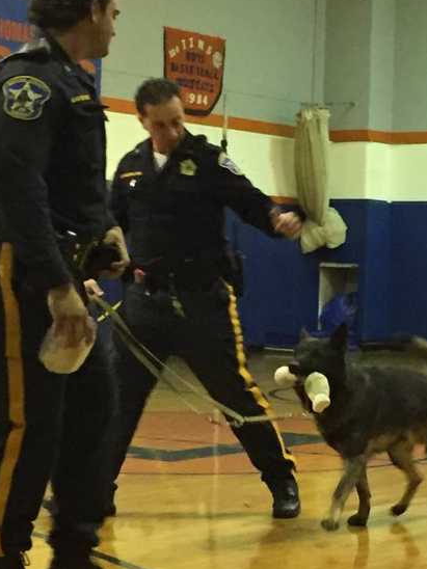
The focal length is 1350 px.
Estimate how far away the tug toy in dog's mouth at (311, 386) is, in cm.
519.5
